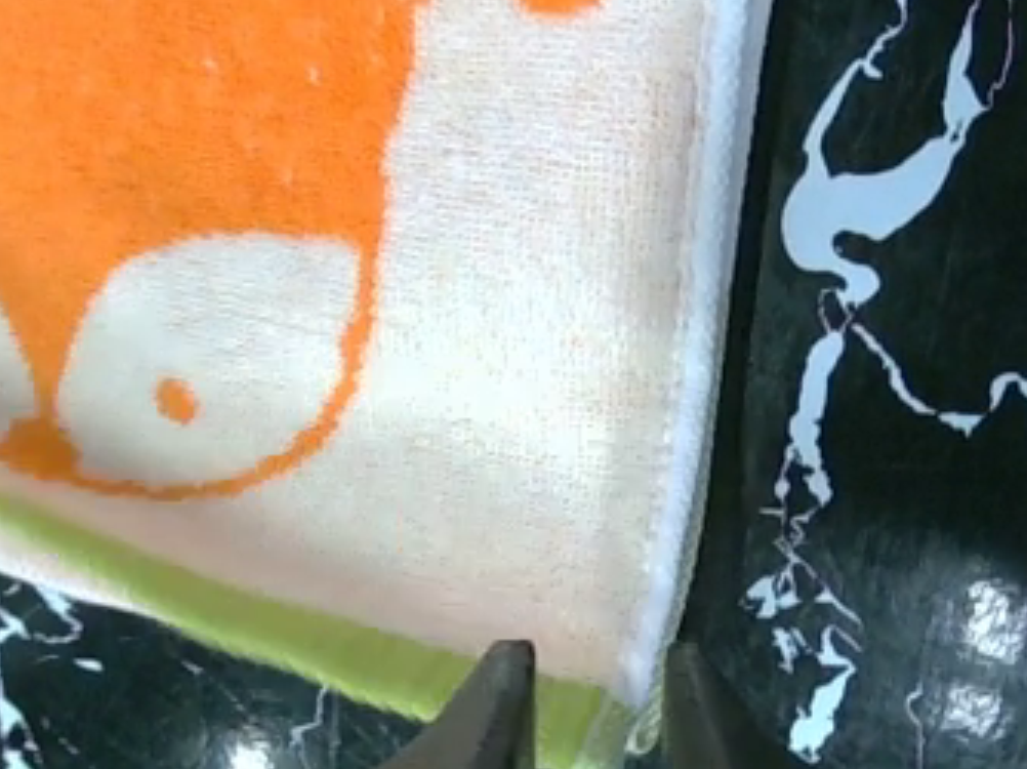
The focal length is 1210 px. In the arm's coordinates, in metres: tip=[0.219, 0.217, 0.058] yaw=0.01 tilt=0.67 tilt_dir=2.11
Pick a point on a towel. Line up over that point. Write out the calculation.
Towel: at (179, 183)
Spot straight below the gripper: (702, 563)
Gap right in the picture ≈ -0.085 m
Gap up in the picture ≈ 0.057 m
Picture right, in the arm's axes = (cos(yaw), sin(yaw)) = (cos(0.01), sin(0.01)) = (1.000, 0.010)
Picture up, in the arm's axes = (-sin(yaw), cos(yaw)) = (-0.010, 1.000)
Move = gap right · picture right + gap up · picture up = -0.085 · (1.000, 0.010) + 0.057 · (-0.010, 1.000) = (-0.086, 0.056) m
Goal = tip + move = (0.219, 0.217) + (-0.086, 0.056) = (0.133, 0.273) m
Distance to move = √((-0.086)² + 0.056²) = 0.103 m
Lined up to begin with (within 0.02 m)? 0.103 ≥ 0.02, so no
